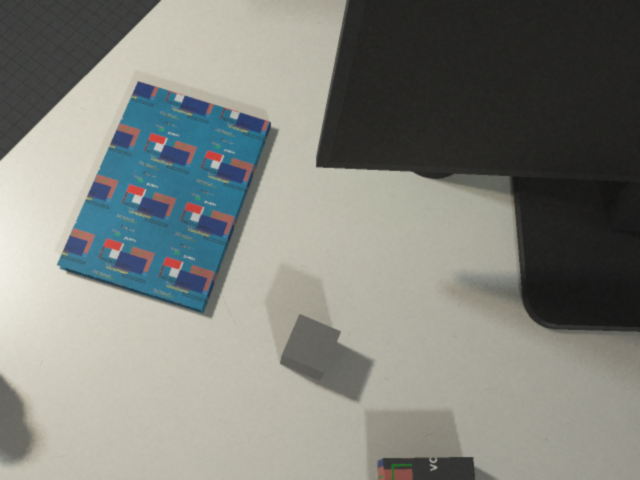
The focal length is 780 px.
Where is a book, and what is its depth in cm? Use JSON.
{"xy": [166, 197], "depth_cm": 67.3}
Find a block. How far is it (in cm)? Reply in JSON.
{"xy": [310, 347], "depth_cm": 61.4}
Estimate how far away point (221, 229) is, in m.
0.667
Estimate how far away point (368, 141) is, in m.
0.522
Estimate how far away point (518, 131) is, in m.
0.508
